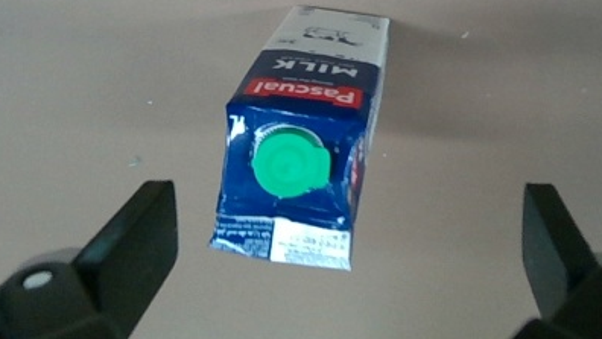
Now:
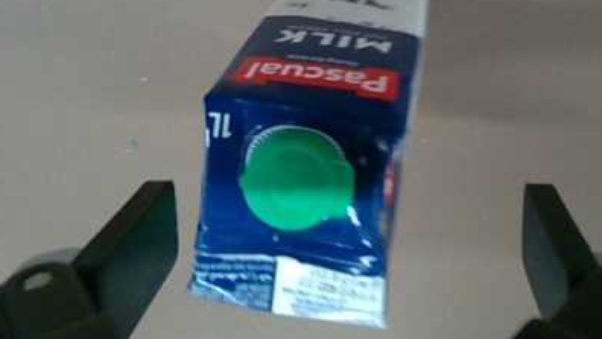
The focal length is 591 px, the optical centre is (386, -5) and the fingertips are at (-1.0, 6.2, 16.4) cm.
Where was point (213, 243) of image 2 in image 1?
[230, 208]
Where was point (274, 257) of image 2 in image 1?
[273, 218]
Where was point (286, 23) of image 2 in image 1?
[280, 55]
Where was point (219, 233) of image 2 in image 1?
[234, 201]
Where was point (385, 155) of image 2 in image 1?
[352, 145]
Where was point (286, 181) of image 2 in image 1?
[282, 163]
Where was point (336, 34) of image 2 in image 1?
[317, 63]
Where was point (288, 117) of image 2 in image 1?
[284, 119]
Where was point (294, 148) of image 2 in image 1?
[288, 140]
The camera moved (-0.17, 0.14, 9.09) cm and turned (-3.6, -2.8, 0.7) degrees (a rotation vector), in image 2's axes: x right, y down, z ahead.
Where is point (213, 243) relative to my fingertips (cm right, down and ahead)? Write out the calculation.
In image 1: (230, 208)
Lens distortion: small
With the camera's turn undone = (230, 208) rotated by (3.6, 2.8, -0.7) degrees = (266, 166)
Parallax in y = 166 − 243 = -77 px
Pixels from centre = 166 − (-5) = 171 px
Depth = (focal length × move down − pixels from centre × move ahead) ÷ parallax = (591 × 0.14 − 171 × 9.09) ÷ (-77) = (82.74 − 1554.39) ÷ (-77) = -1471.65 ÷ (-77) = 19.1 cm
Right of the camera = (x − centre x) × depth ÷ focal length = (213 − 386) × 19.1 ÷ 591 = -5.6 cm
Down from the camera = (y − centre y) × depth ÷ focal length = (243 − (-5)) × 19.1 ÷ 591 = 8.0 cm
From the fingertips = (right, down, depth) − fingertips = (-5.6, 8.0, 19.1) − (-1.0, 6.2, 16.4) = (-4.6, 1.8, 2.7) cm
Is that point where the fingertips would close? no
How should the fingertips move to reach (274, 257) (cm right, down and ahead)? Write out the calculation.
In image 1: (273, 218)
Lens distortion: small
With the camera's turn undone = (273, 218) rotated by (3.6, 2.8, -0.7) degrees = (307, 176)
Parallax in y = 176 − 257 = -81 px
Pixels from centre = 176 − (-5) = 181 px
Depth = (focal length × move down − pixels from centre × move ahead) ÷ parallax = (591 × 0.14 − 181 × 9.09) ÷ (-81) = (82.74 − 1645.29) ÷ (-81) = -1562.55 ÷ (-81) = 19.3 cm
Right of the camera = (x − centre x) × depth ÷ focal length = (274 − 386) × 19.3 ÷ 591 = -3.7 cm
Down from the camera = (y − centre y) × depth ÷ focal length = (257 − (-5)) × 19.3 ÷ 591 = 8.6 cm
From the fingertips = (right, down, depth) − fingertips = (-3.7, 8.6, 19.3) − (-1.0, 6.2, 16.4) = (-2.7, 2.4, 2.9) cm
Is that point where the fingertips would close? no
